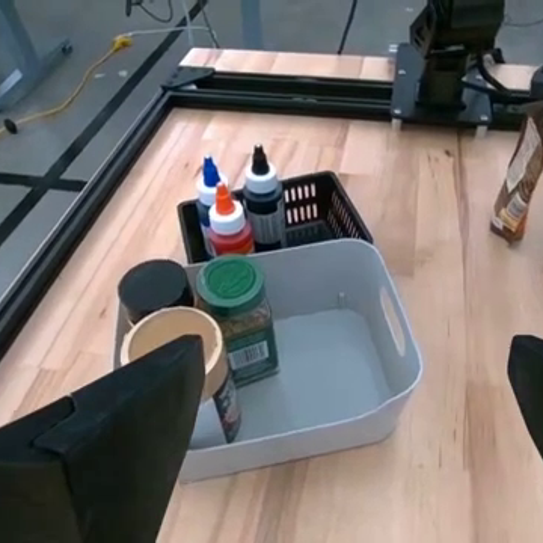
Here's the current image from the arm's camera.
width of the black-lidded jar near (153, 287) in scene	4.2 centimeters
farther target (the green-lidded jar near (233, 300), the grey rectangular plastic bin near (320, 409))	The grey rectangular plastic bin
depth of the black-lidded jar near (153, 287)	30.6 centimeters
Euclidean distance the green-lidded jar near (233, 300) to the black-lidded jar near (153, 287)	5.1 centimeters
